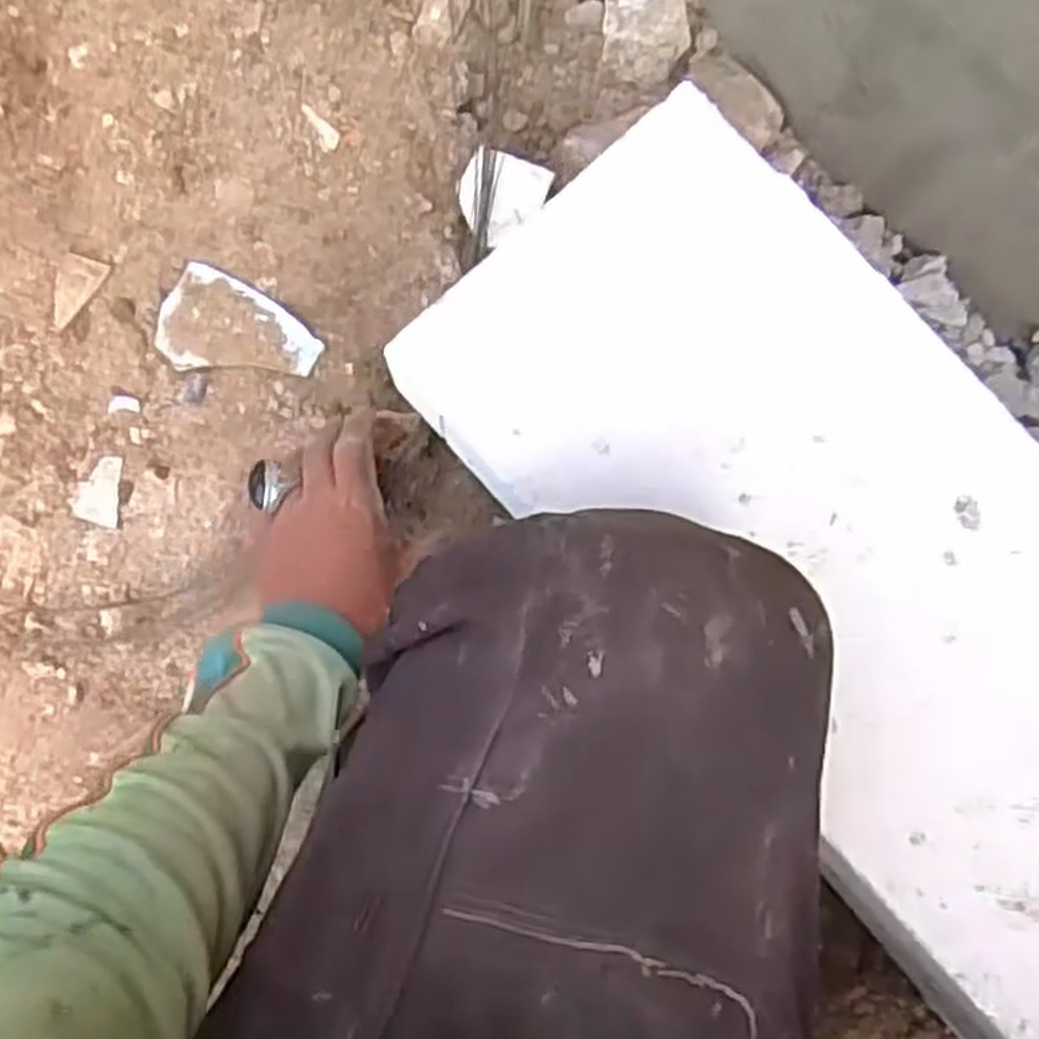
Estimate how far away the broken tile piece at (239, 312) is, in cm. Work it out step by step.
Opposite edges: (164, 298), (309, 376)
True size ≈ 11.1 cm
Size in pixels = √((309 − 164)² + (376 − 298)²) = 165 px
Focal length ≈ 980 px
Distance from the camera = focal length × true size ÷ size in pixels = 980 × 11.1 ÷ 165 = 65.9 cm
